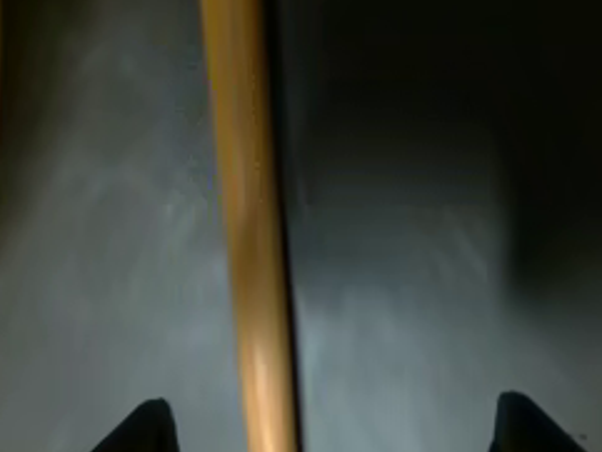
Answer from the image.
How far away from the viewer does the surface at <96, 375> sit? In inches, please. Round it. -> Its depth is about 5 in.
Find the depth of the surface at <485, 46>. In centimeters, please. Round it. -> The depth is 10 cm.
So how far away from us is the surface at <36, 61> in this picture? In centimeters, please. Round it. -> Approximately 11 cm.
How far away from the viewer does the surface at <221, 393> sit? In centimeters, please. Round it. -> Approximately 13 cm.
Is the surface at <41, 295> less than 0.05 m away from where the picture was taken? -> No.
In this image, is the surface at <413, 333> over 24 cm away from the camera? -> No.
